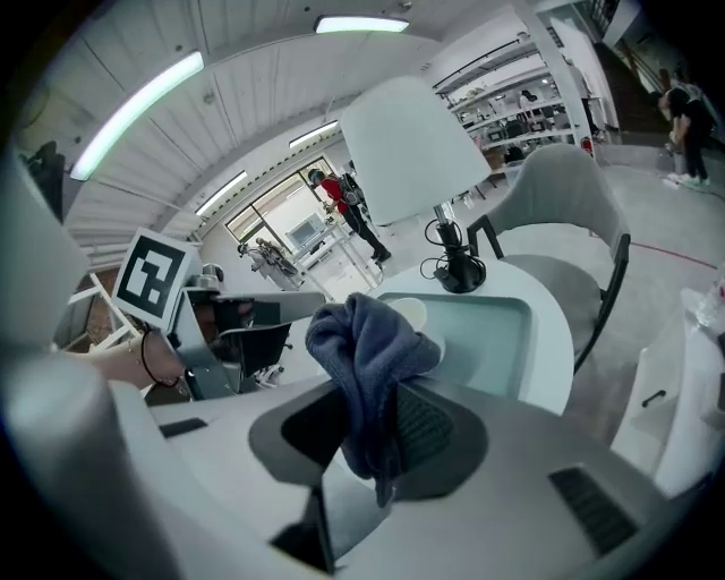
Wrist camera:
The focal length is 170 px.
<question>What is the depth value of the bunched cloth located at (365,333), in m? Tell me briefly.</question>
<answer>Close to 0.10 m.</answer>
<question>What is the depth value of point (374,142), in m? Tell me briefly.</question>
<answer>Close to 0.18 m.</answer>
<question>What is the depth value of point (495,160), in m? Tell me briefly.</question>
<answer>Close to 1.95 m.</answer>
